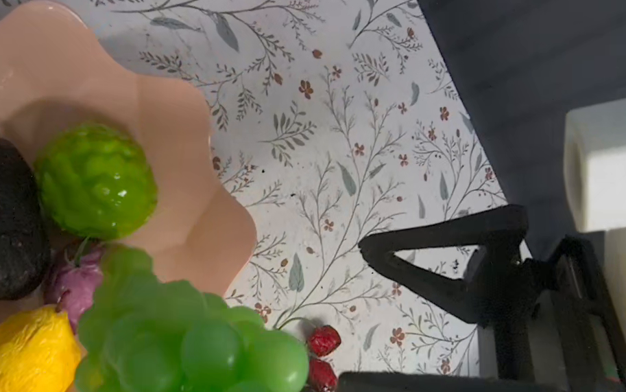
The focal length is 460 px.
Query: How far off is point (312, 124) from whoever took this picture? Use m. Leave out the unit.
Result: 0.463
Query: Report the depth value at point (374, 187). Use m. Leave out the unit.
Result: 0.495
Query: depth from camera for point (453, 131)
Use m. Leave out the unit.
Result: 0.587
Query: Could you check which is nearer to the camera, point (280, 296) or point (97, 62)?
Result: point (97, 62)
Query: What's the camera depth reading for point (236, 149)? Use m. Leave out the unit.
Result: 0.408
